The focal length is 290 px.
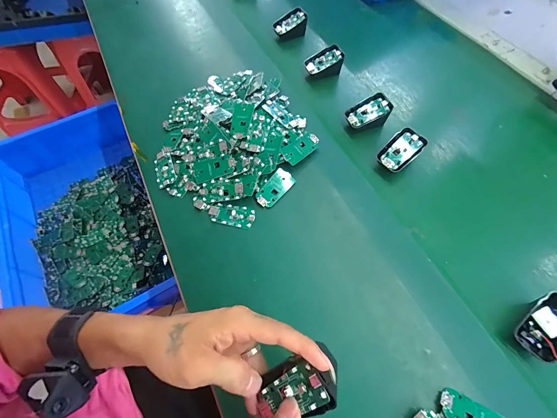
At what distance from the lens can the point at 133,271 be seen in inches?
28.73

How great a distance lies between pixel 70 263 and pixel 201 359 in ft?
2.32

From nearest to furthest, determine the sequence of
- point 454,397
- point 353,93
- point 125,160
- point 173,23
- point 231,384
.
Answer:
point 231,384 → point 454,397 → point 353,93 → point 173,23 → point 125,160

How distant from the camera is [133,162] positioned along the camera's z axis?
0.93 metres

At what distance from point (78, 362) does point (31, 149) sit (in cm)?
89.1

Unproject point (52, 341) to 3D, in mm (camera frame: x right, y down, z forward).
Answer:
(-205, 121, 260)

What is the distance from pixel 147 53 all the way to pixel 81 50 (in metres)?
0.97

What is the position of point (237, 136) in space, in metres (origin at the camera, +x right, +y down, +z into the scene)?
(-0.062, -0.109, 0.434)

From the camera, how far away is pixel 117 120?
3.016 feet

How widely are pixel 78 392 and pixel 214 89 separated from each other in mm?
462

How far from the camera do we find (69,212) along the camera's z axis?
2.602ft

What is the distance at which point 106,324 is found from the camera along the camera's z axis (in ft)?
0.83

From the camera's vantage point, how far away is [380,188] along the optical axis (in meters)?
0.44

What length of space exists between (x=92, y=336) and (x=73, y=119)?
34.05 inches

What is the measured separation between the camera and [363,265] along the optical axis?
0.36m

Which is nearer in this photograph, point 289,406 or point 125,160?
point 289,406

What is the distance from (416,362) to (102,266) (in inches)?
28.77

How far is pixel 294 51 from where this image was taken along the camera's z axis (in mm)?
609

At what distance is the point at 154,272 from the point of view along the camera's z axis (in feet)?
2.41

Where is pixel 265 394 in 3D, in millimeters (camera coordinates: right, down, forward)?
(-11, 156, 241)

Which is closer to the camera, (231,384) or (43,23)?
(231,384)

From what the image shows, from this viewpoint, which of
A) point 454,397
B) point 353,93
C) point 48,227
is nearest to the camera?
point 454,397

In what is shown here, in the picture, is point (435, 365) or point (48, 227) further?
point (48, 227)
